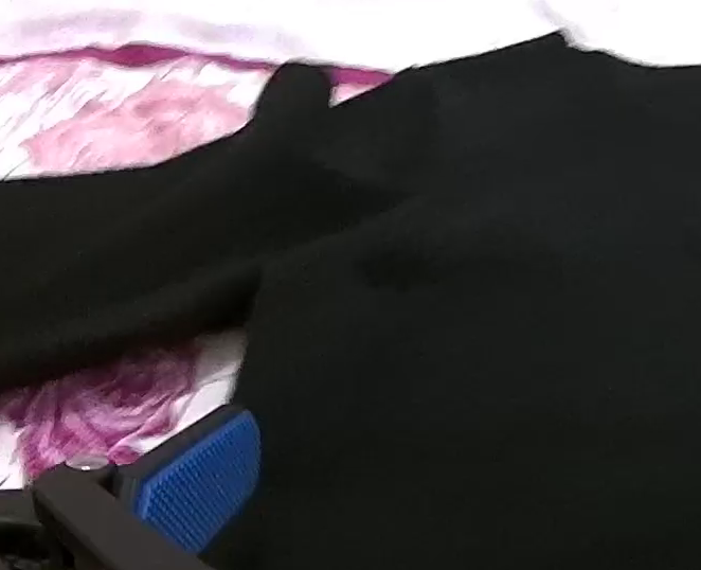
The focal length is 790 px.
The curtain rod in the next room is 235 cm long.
Prompt: Tell me the distance between the surface at [181, 401] and the black sweater at pixel [568, 255]. Round it.
Response: 13 centimeters

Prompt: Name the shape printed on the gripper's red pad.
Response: The pad is blue, with a fine textured surface and no clear printed shape.

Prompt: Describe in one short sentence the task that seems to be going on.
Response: A gripper seems to be handling or folding a dark garment laid on a patterned cloth.

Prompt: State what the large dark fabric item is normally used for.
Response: Wearing as clothing

Prompt: How far is the surface at [696, 197] from me, looking through this camera? Round it.
Response: 27 centimeters

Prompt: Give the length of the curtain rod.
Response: 235 cm

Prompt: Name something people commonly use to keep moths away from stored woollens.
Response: Cedar blocks

